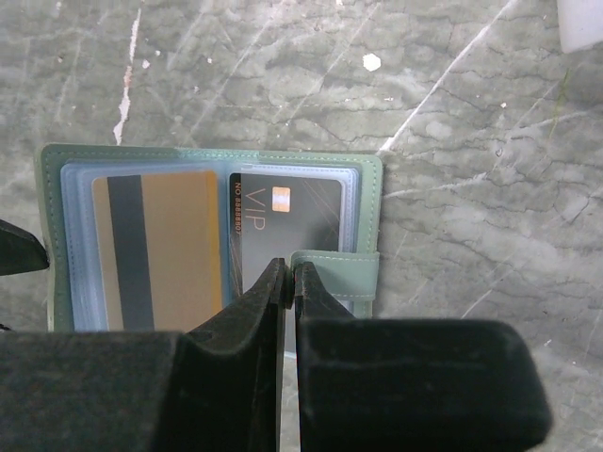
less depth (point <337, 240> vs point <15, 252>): point <15, 252>
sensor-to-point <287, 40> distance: 16.2 cm
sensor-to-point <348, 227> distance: 16.4 cm
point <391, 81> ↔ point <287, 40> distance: 4.9 cm
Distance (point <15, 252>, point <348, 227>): 12.4 cm
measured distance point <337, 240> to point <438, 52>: 8.8 cm
